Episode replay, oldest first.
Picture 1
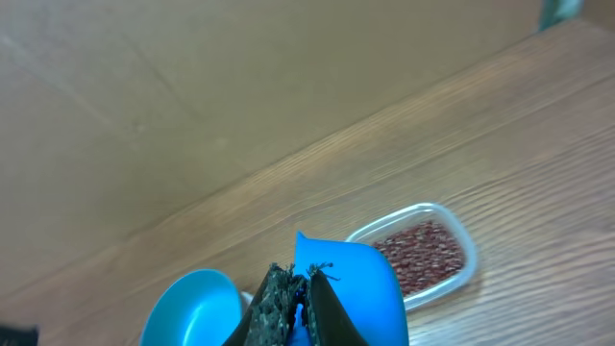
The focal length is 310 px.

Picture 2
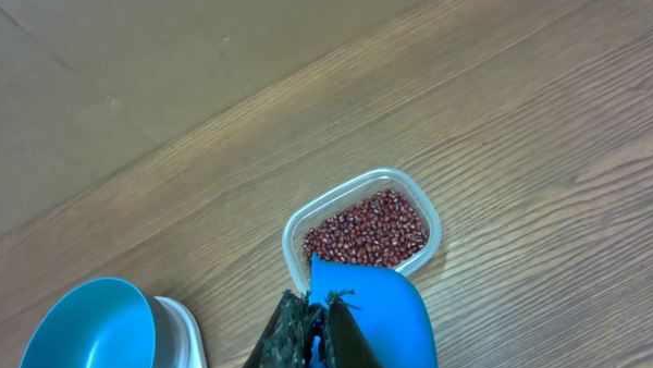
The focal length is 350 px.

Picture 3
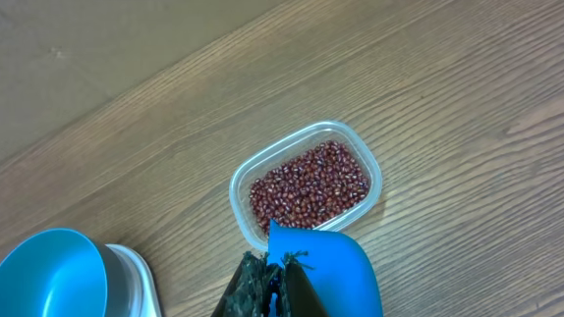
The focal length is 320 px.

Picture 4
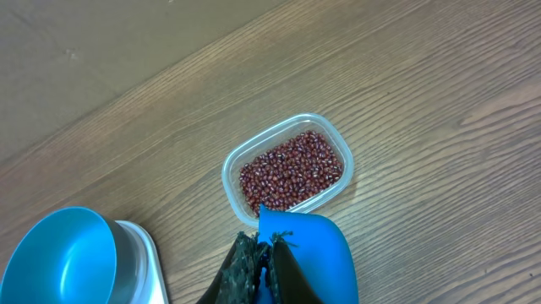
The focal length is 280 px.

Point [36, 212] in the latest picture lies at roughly 0.506m from the camera.
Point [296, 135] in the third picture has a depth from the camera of 0.368m.
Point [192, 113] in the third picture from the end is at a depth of 0.588m.
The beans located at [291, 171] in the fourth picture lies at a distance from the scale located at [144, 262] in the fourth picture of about 0.242m.
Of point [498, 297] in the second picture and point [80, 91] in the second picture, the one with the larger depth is point [80, 91] in the second picture.
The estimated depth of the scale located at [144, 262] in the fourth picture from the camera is 0.384m.
